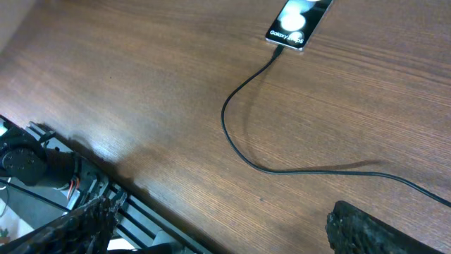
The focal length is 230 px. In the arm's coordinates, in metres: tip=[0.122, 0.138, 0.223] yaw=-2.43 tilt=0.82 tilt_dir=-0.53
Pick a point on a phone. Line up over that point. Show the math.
Phone: at (294, 24)
Going straight down, the gripper lands at: (281, 207)
Offset right in the image ~ 0.044 m
Offset up in the image ~ 0.290 m
Image right, in the arm's axes = (cos(yaw), sin(yaw)) = (cos(-2.43), sin(-2.43)) = (-0.757, -0.653)
Image up, in the arm's axes = (-sin(yaw), cos(yaw)) = (0.653, -0.757)
Move = offset right * image right + offset up * image up = 0.044 * (-0.757, -0.653) + 0.290 * (0.653, -0.757) = (0.156, -0.248) m
Goal = tip + move = (0.122, 0.138) + (0.156, -0.248) = (0.278, -0.110) m
Distance to move = sqrt(0.156**2 + (-0.248)**2) = 0.293 m
Already lined up (within 0.02 m)? 0.293 >= 0.02, so no
